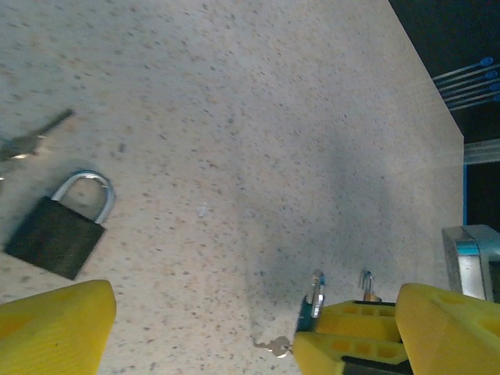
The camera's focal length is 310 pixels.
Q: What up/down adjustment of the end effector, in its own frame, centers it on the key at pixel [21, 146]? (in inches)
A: Around 1.1 inches up, I think.
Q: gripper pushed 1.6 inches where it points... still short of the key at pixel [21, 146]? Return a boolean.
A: True
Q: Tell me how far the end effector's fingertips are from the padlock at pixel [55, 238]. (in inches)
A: Distance is 3.9 inches.
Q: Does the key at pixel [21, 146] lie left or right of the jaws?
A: For the key at pixel [21, 146], it's left.
